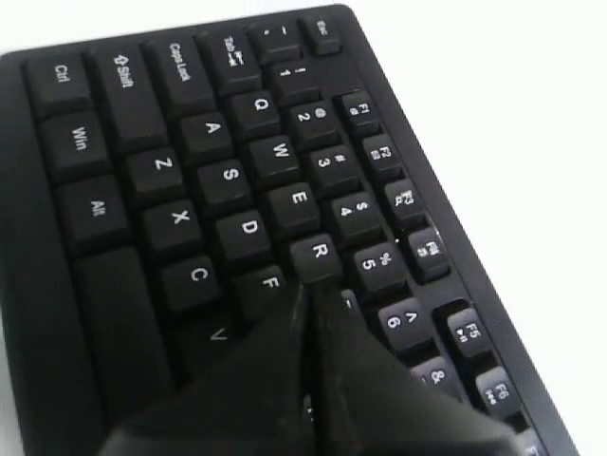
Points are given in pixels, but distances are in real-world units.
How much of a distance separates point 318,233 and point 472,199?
0.264 ft

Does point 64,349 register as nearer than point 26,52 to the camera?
Yes

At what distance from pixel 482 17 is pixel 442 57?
0.130 feet

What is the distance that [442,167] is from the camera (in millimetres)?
198

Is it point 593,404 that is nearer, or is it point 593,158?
point 593,404

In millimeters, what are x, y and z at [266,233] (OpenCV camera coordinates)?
(-12, 7, 146)

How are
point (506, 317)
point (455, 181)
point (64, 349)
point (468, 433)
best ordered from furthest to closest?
point (455, 181) > point (506, 317) > point (64, 349) > point (468, 433)

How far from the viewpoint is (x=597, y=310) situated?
190mm

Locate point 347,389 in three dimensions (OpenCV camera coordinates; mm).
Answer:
(6, 26, 67)

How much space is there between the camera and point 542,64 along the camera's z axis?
237 millimetres

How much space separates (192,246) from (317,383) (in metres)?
0.06

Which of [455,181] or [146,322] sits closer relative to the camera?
[146,322]

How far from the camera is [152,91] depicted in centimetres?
15.7

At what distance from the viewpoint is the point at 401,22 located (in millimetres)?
223

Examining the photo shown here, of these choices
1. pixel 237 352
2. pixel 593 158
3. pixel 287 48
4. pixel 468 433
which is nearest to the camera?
pixel 468 433

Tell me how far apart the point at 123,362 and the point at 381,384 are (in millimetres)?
83

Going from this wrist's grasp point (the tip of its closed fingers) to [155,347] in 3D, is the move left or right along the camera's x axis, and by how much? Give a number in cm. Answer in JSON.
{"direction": "left", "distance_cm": 4.2}

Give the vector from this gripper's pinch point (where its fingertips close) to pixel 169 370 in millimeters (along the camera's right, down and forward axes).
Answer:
(-38, 10, 7)

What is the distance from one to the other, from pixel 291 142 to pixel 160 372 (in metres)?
0.08

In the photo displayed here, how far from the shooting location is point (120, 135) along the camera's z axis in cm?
14.8

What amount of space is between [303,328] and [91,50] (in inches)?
4.88

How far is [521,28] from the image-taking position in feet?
0.80

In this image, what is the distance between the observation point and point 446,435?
0.173ft

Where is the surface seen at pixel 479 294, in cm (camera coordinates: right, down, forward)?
(5.9, 2.8, 15.6)

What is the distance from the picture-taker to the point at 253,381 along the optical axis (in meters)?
0.07

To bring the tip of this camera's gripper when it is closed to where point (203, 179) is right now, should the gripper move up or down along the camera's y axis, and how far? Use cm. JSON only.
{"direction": "up", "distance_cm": 4.3}

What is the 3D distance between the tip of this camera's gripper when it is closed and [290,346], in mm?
38
